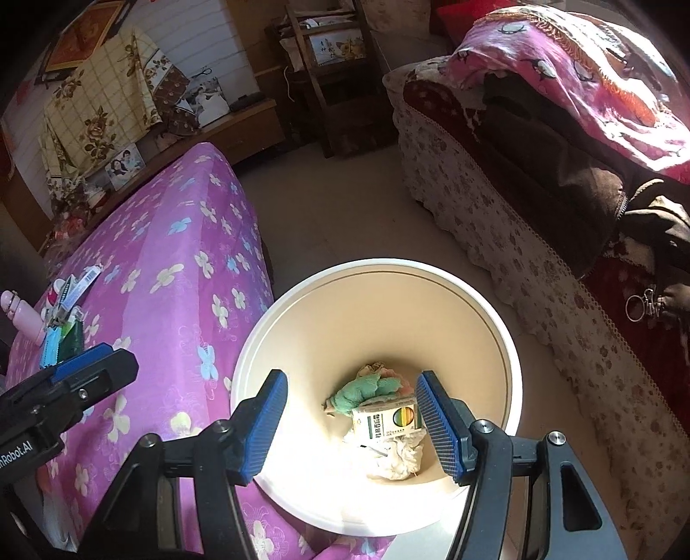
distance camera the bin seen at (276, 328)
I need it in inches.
11 in
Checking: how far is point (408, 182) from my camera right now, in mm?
828 mm
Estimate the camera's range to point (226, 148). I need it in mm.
1124 mm
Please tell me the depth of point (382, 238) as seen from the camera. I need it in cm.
82 cm
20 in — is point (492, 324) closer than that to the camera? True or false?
true
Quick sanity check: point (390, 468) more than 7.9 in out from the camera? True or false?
true
